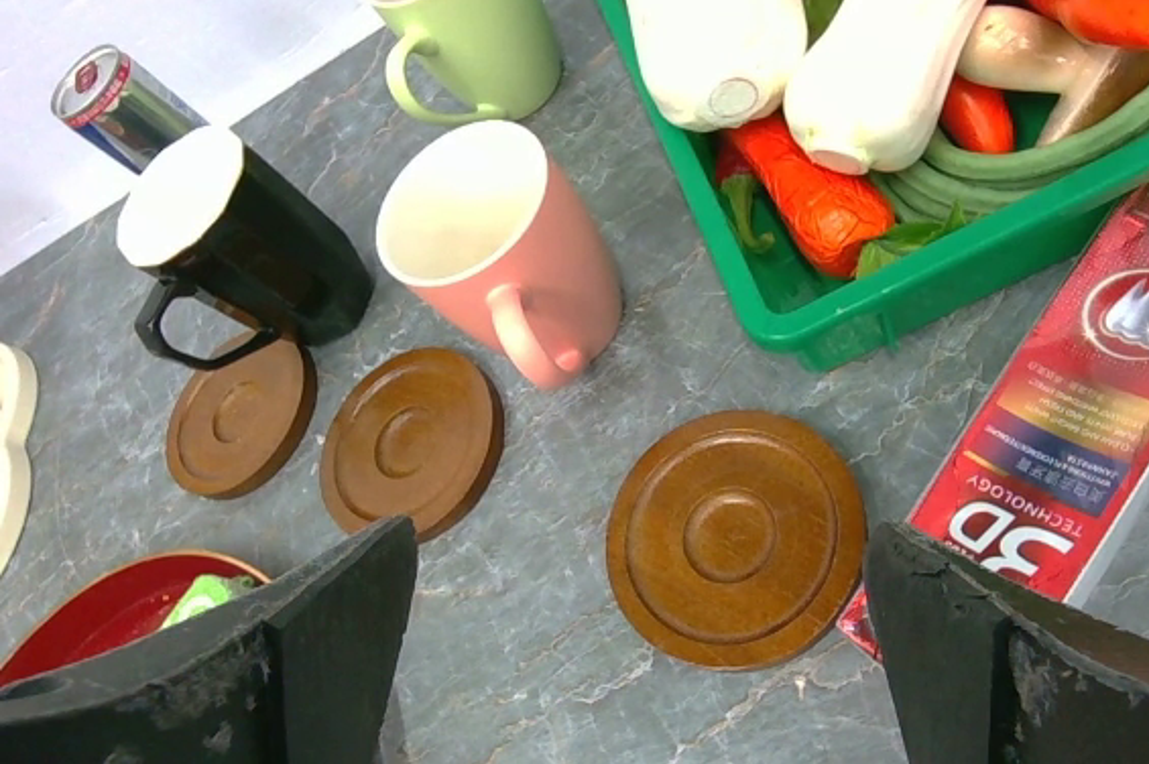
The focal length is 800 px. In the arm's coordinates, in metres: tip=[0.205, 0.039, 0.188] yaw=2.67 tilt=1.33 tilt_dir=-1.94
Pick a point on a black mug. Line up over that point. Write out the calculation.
Black mug: pixel (214, 224)
Spot straight below the gripper: (828, 672)
Error right in the picture ≈ -0.247 m
Error up in the picture ≈ 0.209 m
Picture right, in the arm's axes = (cos(yaw), sin(yaw)) = (cos(2.67), sin(2.67)) = (-0.891, 0.454)
Picture up, in the arm's axes = (-sin(yaw), cos(yaw)) = (-0.454, -0.891)
Move = error right * picture right + error up * picture up = -0.247 * (-0.891, 0.454) + 0.209 * (-0.454, -0.891) = (0.125, -0.298) m
New position = tip + move = (0.205, 0.039) + (0.125, -0.298) = (0.330, -0.259) m
Length of the move = sqrt(0.125^2 + (-0.298)^2) = 0.323 m
Lined up before the move (within 0.02 m)? 0.323 >= 0.02, so no
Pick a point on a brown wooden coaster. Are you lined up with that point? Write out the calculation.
Brown wooden coaster: pixel (739, 525)
Spot straight below the gripper: (828, 672)
Error right in the picture ≈ -0.030 m
Error up in the picture ≈ 0.060 m
Picture right, in the arm's axes = (cos(yaw), sin(yaw)) = (cos(2.67), sin(2.67)) = (-0.891, 0.454)
Picture up, in the arm's axes = (-sin(yaw), cos(yaw)) = (-0.454, -0.891)
Move = error right * picture right + error up * picture up = -0.030 * (-0.891, 0.454) + 0.060 * (-0.454, -0.891) = (-0.001, -0.067) m
New position = tip + move = (0.205, 0.039) + (-0.001, -0.067) = (0.204, -0.028) m
Length of the move = sqrt((-0.001)^2 + (-0.067)^2) = 0.067 m
Lined up (within 0.02 m)? 0.067 >= 0.02, so no
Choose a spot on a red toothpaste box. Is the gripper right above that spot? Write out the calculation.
Red toothpaste box: pixel (1042, 488)
Spot straight below the gripper: (828, 672)
Error right in the picture ≈ 0.082 m
Error up in the picture ≈ 0.048 m
Picture right, in the arm's axes = (cos(yaw), sin(yaw)) = (cos(2.67), sin(2.67)) = (-0.891, 0.454)
Picture up, in the arm's axes = (-sin(yaw), cos(yaw)) = (-0.454, -0.891)
Move = error right * picture right + error up * picture up = 0.082 * (-0.891, 0.454) + 0.048 * (-0.454, -0.891) = (-0.095, -0.006) m
New position = tip + move = (0.205, 0.039) + (-0.095, -0.006) = (0.110, 0.033) m
Length of the move = sqrt((-0.095)^2 + (-0.006)^2) = 0.095 m
Lined up (within 0.02 m)? 0.095 >= 0.02, so no
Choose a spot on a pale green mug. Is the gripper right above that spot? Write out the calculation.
Pale green mug: pixel (468, 15)
Spot straight below the gripper: (828, 672)
Error right in the picture ≈ -0.136 m
Error up in the picture ≈ 0.333 m
Picture right, in the arm's axes = (cos(yaw), sin(yaw)) = (cos(2.67), sin(2.67)) = (-0.891, 0.454)
Picture up, in the arm's axes = (-sin(yaw), cos(yaw)) = (-0.454, -0.891)
Move = error right * picture right + error up * picture up = -0.136 * (-0.891, 0.454) + 0.333 * (-0.454, -0.891) = (-0.030, -0.358) m
New position = tip + move = (0.205, 0.039) + (-0.030, -0.358) = (0.175, -0.319) m
Length of the move = sqrt((-0.030)^2 + (-0.358)^2) = 0.359 m
Lined up (within 0.02 m)? 0.359 >= 0.02, so no
